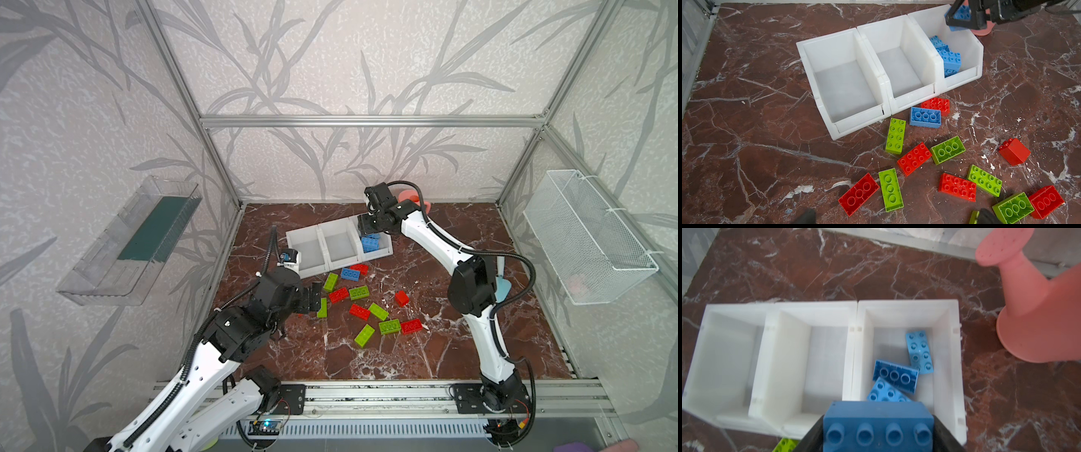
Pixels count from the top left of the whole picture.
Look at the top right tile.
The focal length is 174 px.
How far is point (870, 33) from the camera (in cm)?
38.0
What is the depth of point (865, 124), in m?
0.332
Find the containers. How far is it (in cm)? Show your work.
Position in the image: (937, 72)
Opposite edges: (881, 20), (909, 107)
Span in pixels = √((909 − 881)² + (107 − 20)²) = 91 px
Real span ≈ 18.7 cm
Depth = focal length × real span / span in pixels = 174 × 18.7 / 91 = 35.8 cm
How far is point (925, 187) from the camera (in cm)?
32.9
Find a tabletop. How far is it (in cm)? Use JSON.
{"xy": [757, 155], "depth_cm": 31.7}
